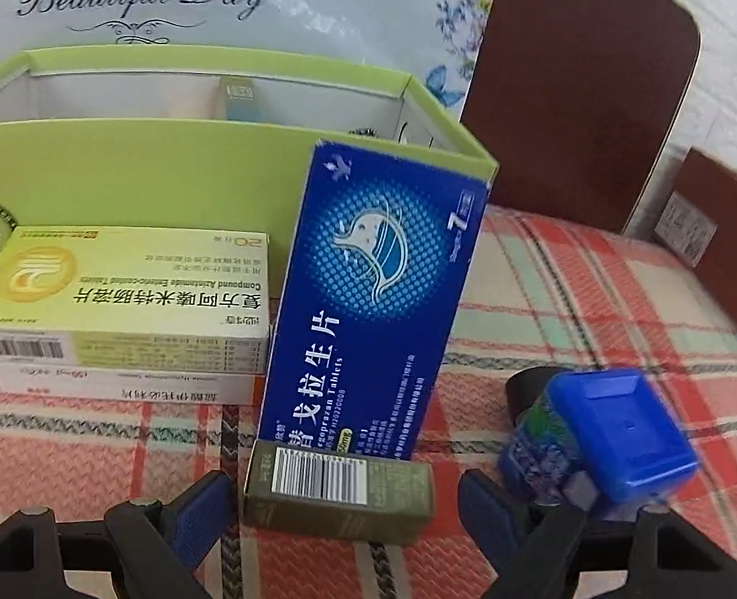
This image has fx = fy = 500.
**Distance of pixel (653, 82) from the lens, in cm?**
36.1cm

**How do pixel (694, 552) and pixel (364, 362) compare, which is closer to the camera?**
Pixel (694, 552)

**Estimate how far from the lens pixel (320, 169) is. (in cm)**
14.4cm

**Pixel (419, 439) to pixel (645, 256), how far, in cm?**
33.2cm

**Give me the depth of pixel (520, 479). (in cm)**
17.8cm

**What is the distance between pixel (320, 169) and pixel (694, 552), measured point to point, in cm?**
13.5cm

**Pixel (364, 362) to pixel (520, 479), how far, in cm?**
8.0cm

